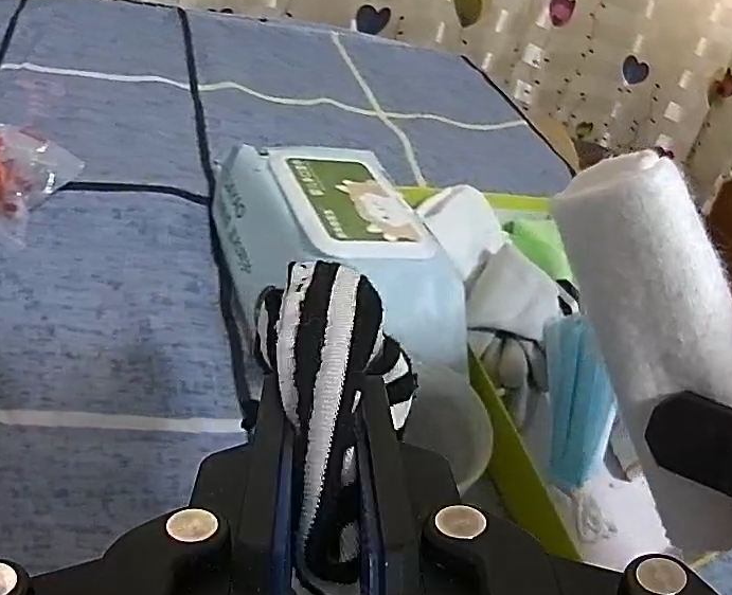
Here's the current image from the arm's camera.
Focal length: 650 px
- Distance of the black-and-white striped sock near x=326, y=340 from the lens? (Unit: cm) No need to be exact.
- I'd estimate 11cm.
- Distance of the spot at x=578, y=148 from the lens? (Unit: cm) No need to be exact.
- I'd estimate 102cm.
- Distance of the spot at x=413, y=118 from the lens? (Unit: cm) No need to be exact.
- I'd estimate 57cm.
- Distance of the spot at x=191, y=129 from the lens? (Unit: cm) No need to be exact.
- I'd estimate 44cm.
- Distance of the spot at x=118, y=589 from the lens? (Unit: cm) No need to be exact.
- I'd estimate 7cm.
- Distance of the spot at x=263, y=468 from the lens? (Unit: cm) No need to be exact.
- I'd estimate 9cm.
